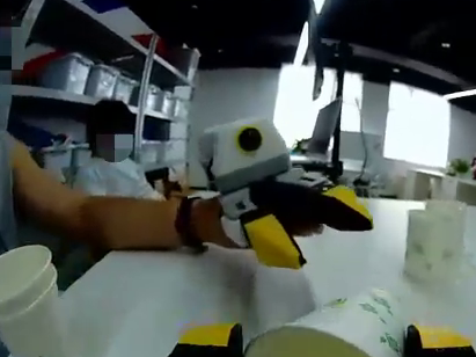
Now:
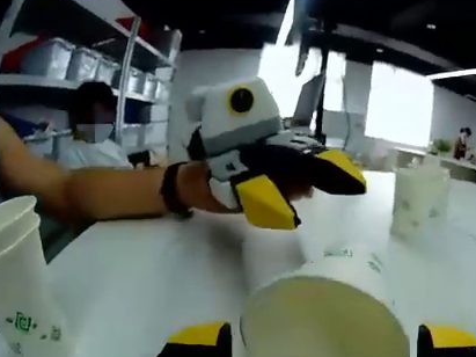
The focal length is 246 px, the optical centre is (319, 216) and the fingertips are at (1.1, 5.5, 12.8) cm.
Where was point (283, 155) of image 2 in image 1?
[291, 193]
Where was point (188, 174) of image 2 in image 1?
[201, 210]
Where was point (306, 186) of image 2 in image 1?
[315, 223]
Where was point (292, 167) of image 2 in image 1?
[300, 205]
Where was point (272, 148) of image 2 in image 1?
[281, 186]
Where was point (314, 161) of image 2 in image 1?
[321, 199]
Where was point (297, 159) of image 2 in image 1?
[305, 197]
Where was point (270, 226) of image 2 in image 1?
[277, 265]
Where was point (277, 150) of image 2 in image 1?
[286, 187]
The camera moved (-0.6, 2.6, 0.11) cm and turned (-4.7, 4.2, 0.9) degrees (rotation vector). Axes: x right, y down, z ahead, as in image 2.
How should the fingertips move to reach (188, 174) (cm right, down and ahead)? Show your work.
Match in image 1: (201, 210)
Lens distortion: too large to triangulate
Estimated depth ≈ 26.0 cm
Right of the camera ≈ -15.7 cm
Down from the camera ≈ -5.0 cm
From the fingertips = (right, down, depth) − fingertips = (-15.7, -5.0, 26.0) − (1.1, 5.5, 12.8) = (-16.8, -10.5, 13.2) cm
Between the fingers? no
